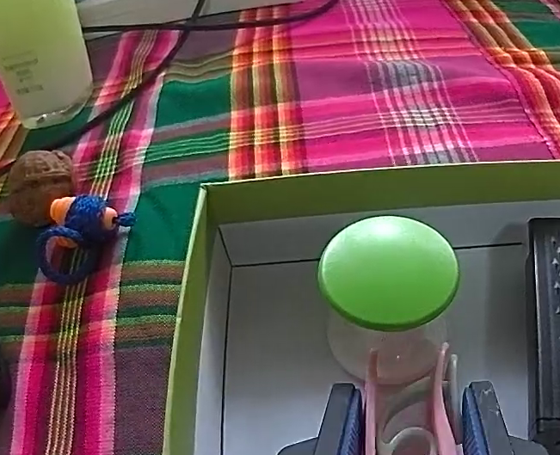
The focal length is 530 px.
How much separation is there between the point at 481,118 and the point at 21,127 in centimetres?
23.2

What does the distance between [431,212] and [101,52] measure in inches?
9.63

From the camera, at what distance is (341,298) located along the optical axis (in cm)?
11.9

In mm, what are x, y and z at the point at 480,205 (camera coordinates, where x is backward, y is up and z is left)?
(-146, 7, -58)

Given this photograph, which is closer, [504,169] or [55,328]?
[504,169]

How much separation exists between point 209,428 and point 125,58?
0.235m

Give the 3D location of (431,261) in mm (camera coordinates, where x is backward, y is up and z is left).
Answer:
(-121, -8, -36)

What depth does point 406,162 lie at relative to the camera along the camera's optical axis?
0.195m

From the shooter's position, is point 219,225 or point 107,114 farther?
point 107,114

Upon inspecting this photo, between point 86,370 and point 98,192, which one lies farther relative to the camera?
point 98,192

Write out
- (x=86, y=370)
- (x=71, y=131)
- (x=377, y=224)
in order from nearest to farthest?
(x=377, y=224), (x=86, y=370), (x=71, y=131)

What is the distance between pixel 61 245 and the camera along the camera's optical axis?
18.8cm

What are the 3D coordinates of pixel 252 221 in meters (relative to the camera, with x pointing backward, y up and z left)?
(-0.154, 0.002, 0.008)

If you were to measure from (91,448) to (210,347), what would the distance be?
4.8cm

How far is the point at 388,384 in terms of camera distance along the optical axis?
11.8 centimetres

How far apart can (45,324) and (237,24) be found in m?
0.184

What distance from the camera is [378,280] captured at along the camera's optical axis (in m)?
0.120

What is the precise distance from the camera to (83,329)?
0.536ft

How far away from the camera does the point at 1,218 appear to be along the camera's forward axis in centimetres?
21.0

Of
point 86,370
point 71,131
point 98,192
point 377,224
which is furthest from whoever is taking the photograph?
point 71,131

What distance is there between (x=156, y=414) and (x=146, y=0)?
0.841 feet

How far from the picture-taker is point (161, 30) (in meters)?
0.279

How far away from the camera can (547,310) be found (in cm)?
11.7
